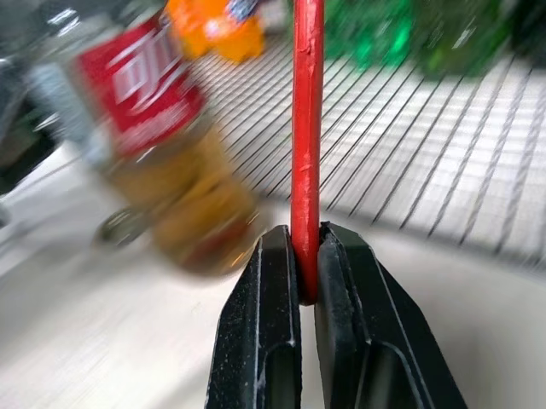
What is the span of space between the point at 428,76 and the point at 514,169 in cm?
11.7

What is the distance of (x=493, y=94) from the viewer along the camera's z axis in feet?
0.733

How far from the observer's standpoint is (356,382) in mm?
62

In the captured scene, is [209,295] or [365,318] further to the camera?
[209,295]

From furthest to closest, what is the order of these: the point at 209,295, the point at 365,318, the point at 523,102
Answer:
the point at 523,102 > the point at 209,295 > the point at 365,318

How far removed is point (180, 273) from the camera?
18.1 cm

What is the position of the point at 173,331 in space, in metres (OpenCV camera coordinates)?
(-0.045, 0.059, 0.156)

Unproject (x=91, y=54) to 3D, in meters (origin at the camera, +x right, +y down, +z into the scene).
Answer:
(-0.054, -0.045, 0.101)

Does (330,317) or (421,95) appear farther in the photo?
(421,95)

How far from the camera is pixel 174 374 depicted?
0.139 metres

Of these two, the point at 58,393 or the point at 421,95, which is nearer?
the point at 58,393

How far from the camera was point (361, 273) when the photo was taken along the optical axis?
0.070 meters

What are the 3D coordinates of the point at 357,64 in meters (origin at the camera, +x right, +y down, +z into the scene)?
(0.079, -0.126, 0.306)

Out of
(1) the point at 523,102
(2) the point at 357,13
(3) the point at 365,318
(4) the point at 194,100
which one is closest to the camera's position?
(3) the point at 365,318

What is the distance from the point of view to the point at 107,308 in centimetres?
17.7

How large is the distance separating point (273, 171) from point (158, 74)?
119 mm

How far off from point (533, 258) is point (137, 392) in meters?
0.169

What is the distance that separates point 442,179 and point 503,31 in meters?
0.141

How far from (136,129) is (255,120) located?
17.1 cm

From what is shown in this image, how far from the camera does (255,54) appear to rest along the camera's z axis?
0.382 meters

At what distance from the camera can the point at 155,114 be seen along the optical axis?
0.381ft

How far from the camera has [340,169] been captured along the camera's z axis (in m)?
0.206

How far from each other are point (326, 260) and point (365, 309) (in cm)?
1.7
